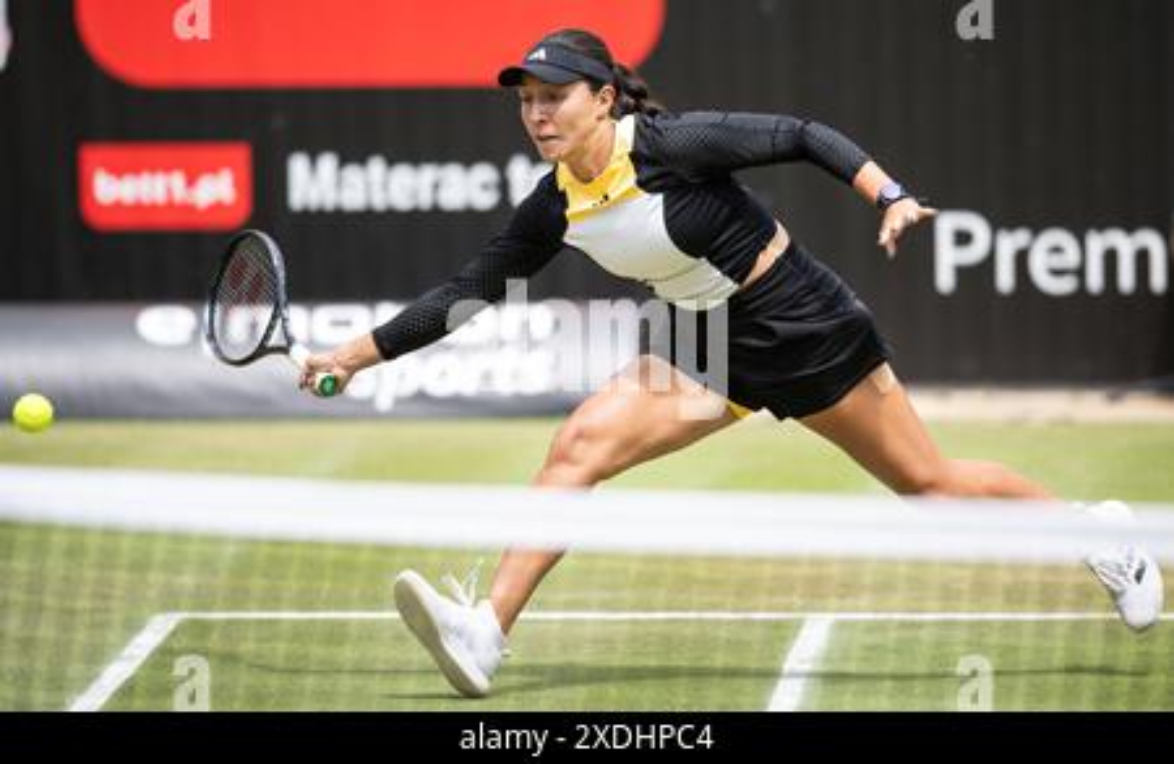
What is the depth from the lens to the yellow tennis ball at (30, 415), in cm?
1837.5
